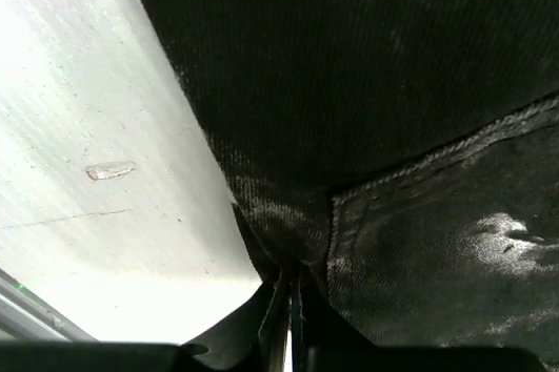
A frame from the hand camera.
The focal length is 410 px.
- What is the fingertip distance to the trousers near x=424, y=96, in centimeters?
- Estimated at 7.9cm.
